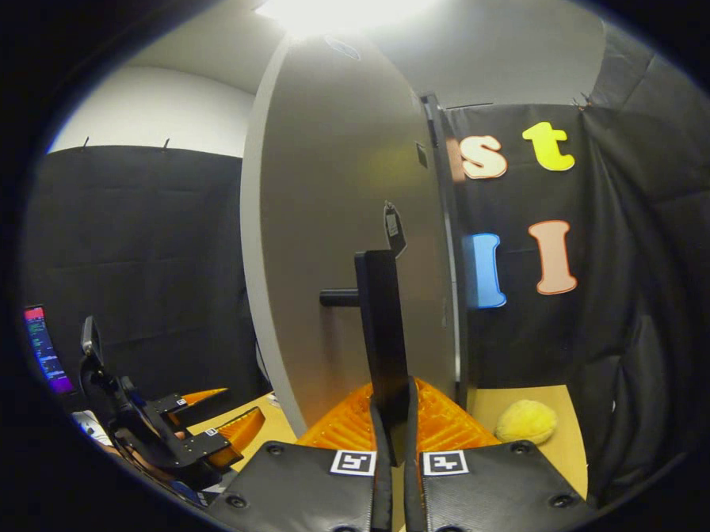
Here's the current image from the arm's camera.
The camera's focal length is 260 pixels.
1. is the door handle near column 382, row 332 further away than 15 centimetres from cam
no
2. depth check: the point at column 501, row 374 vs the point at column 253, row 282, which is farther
point at column 501, row 374
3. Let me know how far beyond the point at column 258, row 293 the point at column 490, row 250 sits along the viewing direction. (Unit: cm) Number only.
59.0
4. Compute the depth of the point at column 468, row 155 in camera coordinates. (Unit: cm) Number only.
75.7
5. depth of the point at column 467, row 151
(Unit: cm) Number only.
75.8
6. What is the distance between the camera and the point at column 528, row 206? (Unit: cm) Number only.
66.9
